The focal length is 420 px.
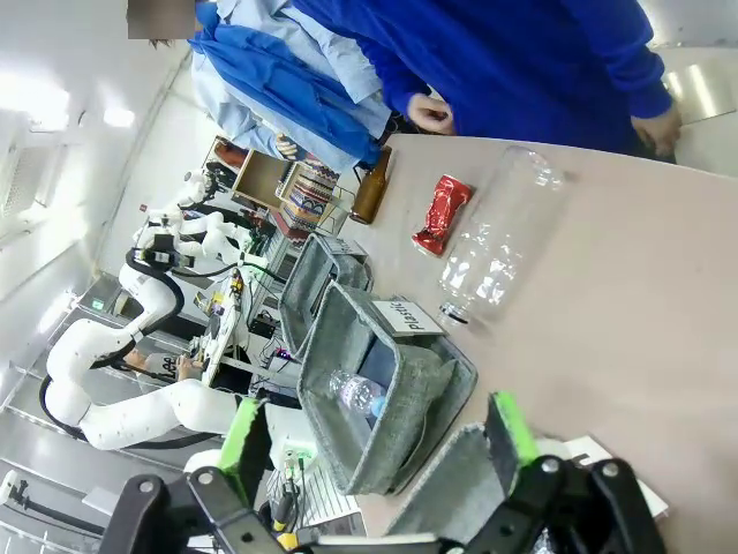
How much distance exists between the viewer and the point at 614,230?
37.8 centimetres

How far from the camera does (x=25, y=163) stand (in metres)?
2.01

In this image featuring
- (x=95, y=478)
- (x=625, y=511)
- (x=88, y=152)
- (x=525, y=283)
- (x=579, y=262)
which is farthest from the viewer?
(x=88, y=152)

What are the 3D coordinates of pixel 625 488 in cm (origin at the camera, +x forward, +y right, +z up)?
(8.0, 6.2, -4.9)

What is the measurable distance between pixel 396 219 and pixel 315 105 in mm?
455

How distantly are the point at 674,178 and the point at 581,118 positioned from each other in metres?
0.31

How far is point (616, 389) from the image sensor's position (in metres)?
0.32

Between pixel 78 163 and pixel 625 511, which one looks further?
pixel 78 163

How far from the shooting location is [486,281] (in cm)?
53.2

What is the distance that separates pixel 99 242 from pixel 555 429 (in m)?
5.29

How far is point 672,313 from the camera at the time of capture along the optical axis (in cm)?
29.3

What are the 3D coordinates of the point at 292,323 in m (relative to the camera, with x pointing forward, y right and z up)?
(0.987, -0.185, -0.093)

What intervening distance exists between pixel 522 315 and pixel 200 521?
0.43 m

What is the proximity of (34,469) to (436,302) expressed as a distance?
3.68m

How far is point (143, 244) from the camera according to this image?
0.88 metres

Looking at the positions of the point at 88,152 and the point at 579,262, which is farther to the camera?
the point at 88,152

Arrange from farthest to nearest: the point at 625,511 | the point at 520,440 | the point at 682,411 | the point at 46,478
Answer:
the point at 46,478, the point at 682,411, the point at 520,440, the point at 625,511

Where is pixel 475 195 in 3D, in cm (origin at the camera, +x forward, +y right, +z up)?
(62.2, 16.4, 13.8)

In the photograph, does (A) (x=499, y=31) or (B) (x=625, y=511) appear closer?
(B) (x=625, y=511)

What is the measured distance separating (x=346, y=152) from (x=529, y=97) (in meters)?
0.65

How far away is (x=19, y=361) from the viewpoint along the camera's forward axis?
2879mm

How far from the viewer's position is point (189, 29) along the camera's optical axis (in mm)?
935

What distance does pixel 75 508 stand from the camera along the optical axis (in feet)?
7.95
